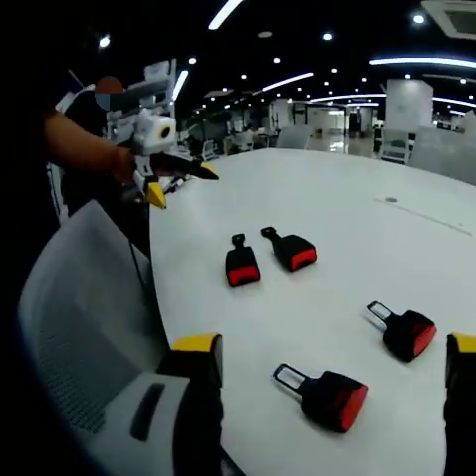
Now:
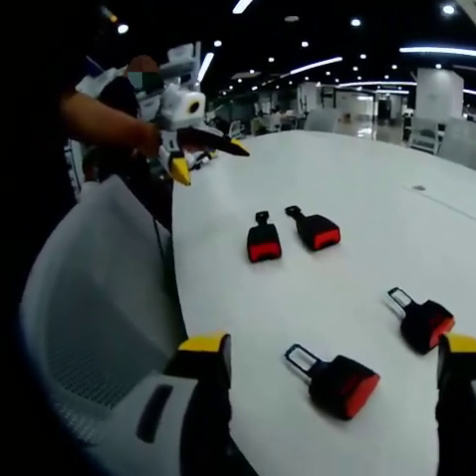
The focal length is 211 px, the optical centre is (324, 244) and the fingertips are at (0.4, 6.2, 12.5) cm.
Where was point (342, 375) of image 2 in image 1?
[332, 390]
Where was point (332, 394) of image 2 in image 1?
[324, 409]
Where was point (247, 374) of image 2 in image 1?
[238, 394]
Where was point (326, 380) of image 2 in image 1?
[316, 397]
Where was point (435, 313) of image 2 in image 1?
[416, 322]
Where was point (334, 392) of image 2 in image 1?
[326, 407]
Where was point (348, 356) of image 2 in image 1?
[334, 371]
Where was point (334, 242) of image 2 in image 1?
[310, 261]
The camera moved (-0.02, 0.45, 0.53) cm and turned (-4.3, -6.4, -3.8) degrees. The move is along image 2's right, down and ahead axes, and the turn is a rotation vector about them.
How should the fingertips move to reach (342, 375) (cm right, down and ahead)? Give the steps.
In image 1: (332, 390)
Lens distortion: too large to triangulate
Estimated depth ≈ 14.9 cm
Right of the camera ≈ 1.4 cm
Down from the camera ≈ 10.8 cm
From the fingertips = (right, down, depth) - fingertips = (1.4, 10.8, 14.9) - (0.4, 6.2, 12.5) = (1.0, 4.6, 2.4) cm
Is that point where the fingertips would close? no
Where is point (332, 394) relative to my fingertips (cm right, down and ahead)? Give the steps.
In image 1: (324, 409)
Lens distortion: too large to triangulate
Estimated depth ≈ 13.9 cm
Right of the camera ≈ 0.6 cm
Down from the camera ≈ 12.0 cm
From the fingertips = (right, down, depth) - fingertips = (0.6, 12.0, 13.9) - (0.4, 6.2, 12.5) = (0.2, 5.8, 1.4) cm
Is that point where the fingertips would close? no
